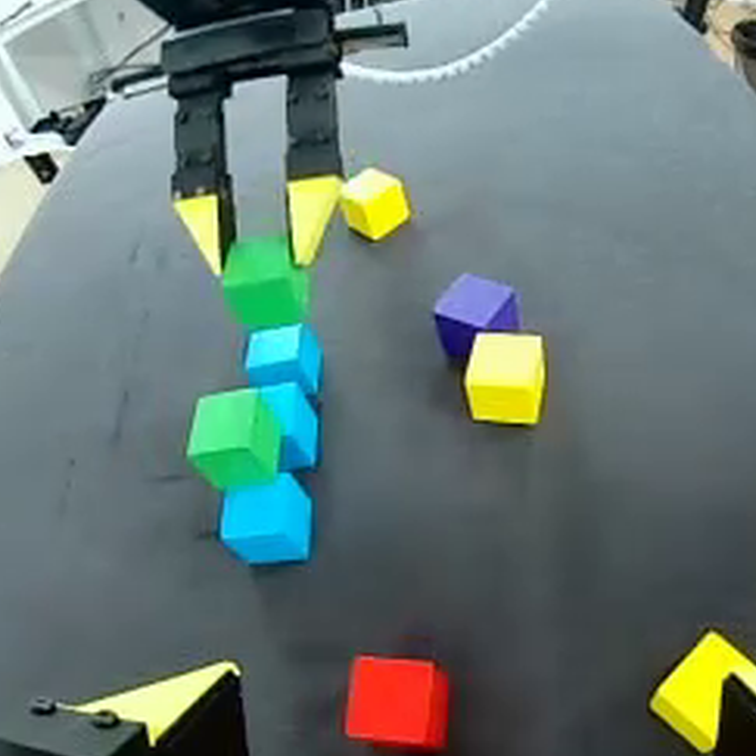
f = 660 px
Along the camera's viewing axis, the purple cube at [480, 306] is 31 cm out.
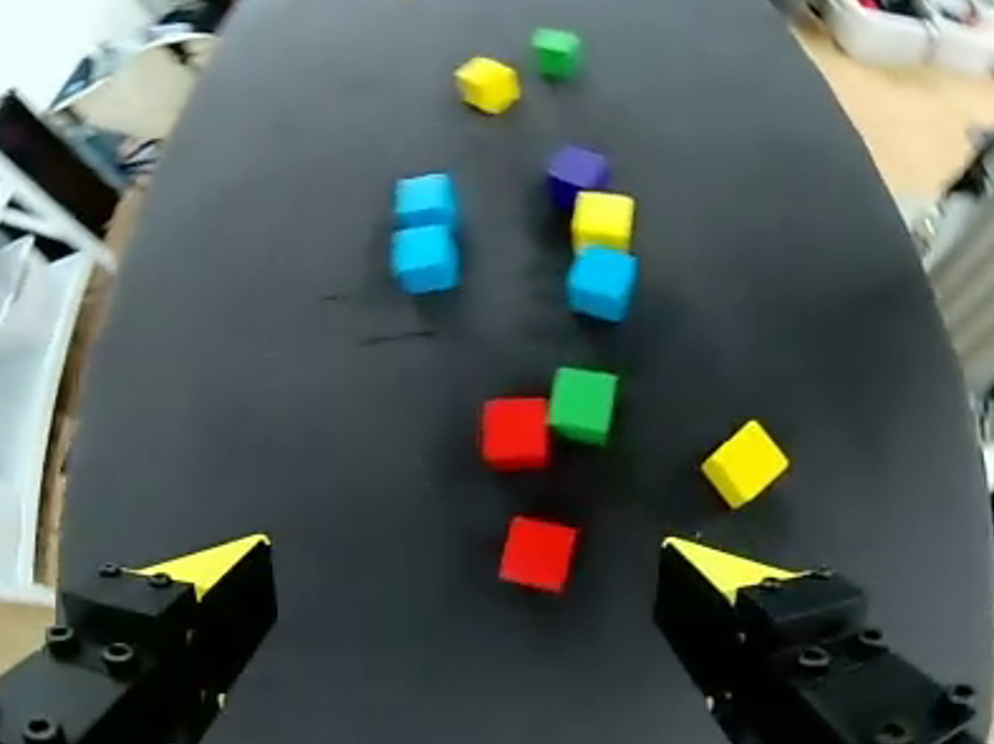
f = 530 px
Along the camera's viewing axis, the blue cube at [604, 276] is 29 cm out.
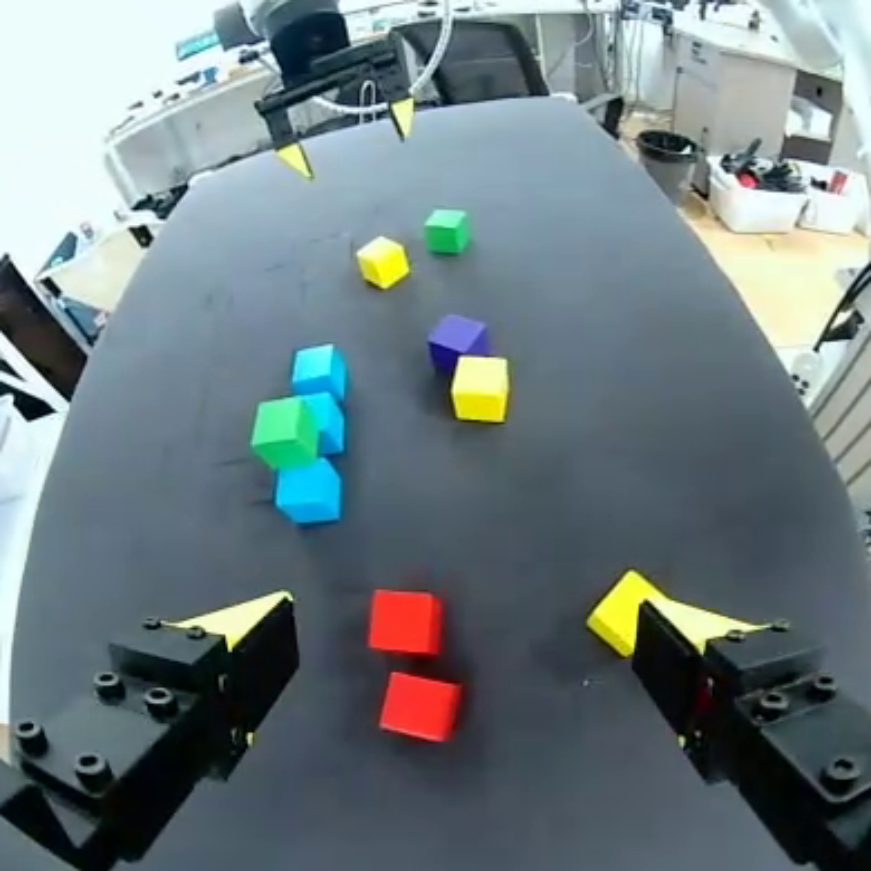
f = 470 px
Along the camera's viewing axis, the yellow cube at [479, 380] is 29 cm out.
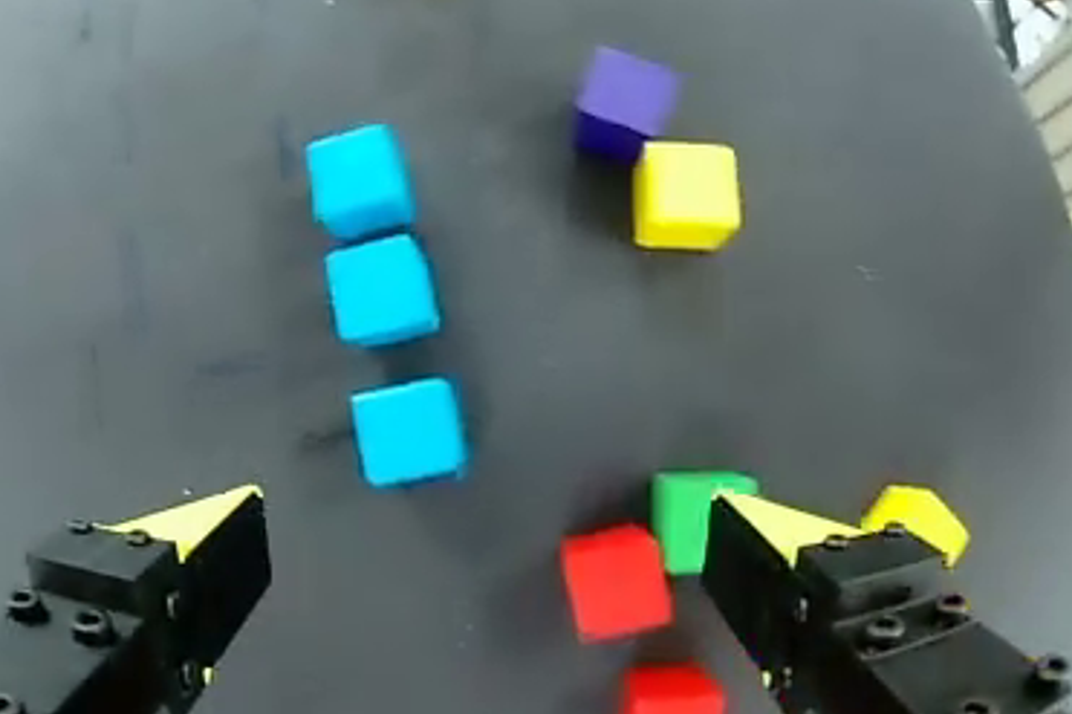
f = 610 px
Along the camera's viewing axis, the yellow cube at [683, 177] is 20 cm out.
